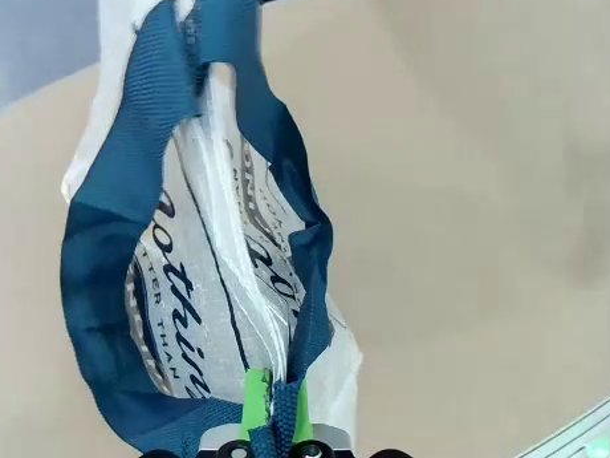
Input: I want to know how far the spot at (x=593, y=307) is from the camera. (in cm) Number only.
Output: 56.3
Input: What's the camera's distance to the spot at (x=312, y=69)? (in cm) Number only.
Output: 49.4
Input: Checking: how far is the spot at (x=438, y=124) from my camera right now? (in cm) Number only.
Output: 52.1
